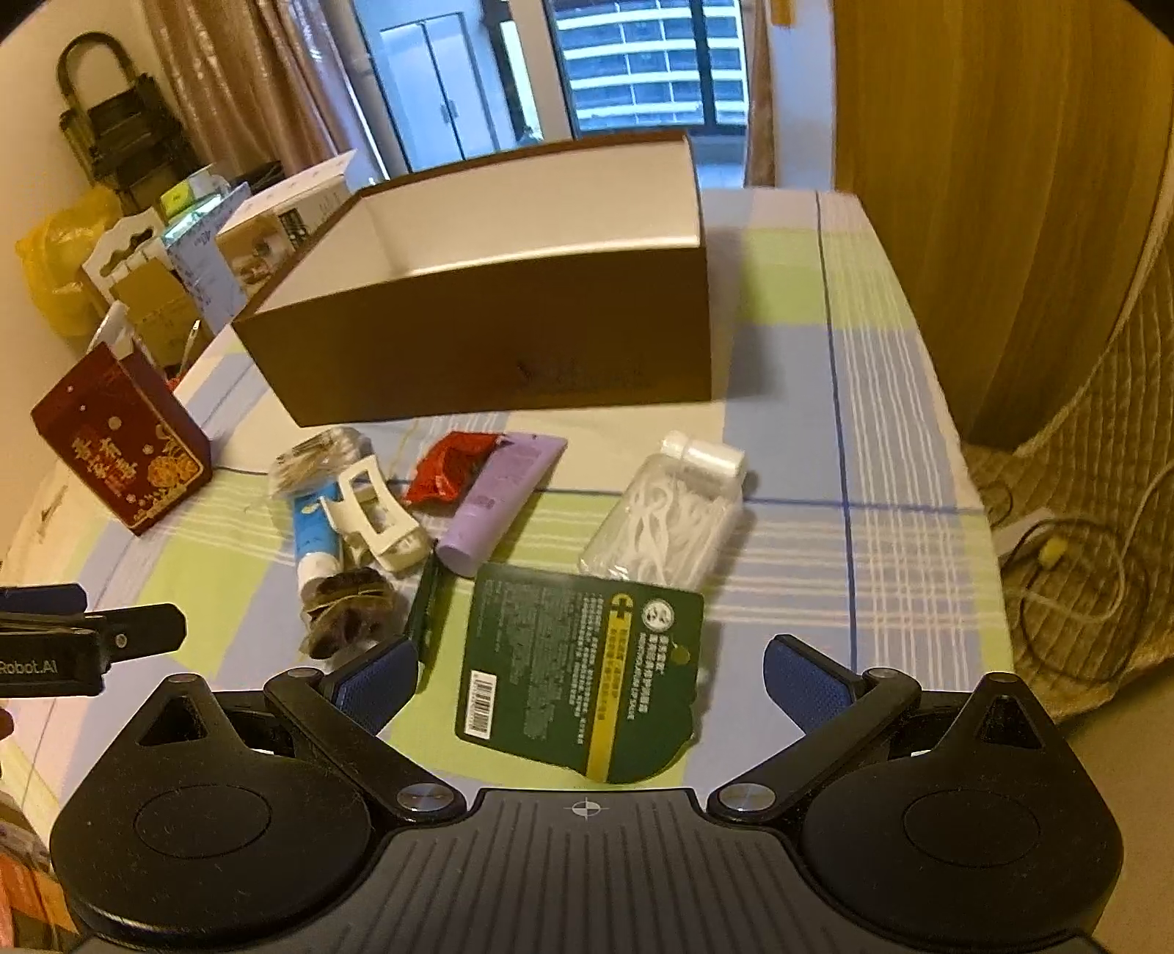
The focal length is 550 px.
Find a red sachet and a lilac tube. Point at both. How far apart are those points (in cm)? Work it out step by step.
Red sachet: at (446, 472), depth ≈ 32.5 cm
Lilac tube: at (519, 461), depth ≈ 33.2 cm
Offset across the image ≈ 4.5 cm
Depth offset = 33.2 - 32.5 = 0.7 cm
Distance = sqrt(offset across the image^2 + depth offset^2) = sqrt(4.5^2 + 0.7^2) = 4.6 cm
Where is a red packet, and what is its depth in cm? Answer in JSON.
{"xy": [144, 435], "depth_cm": 34.9}
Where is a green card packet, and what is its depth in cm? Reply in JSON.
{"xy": [580, 671], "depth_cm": 23.5}
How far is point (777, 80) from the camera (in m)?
0.851
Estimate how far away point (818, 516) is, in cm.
28.4
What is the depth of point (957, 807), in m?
0.046
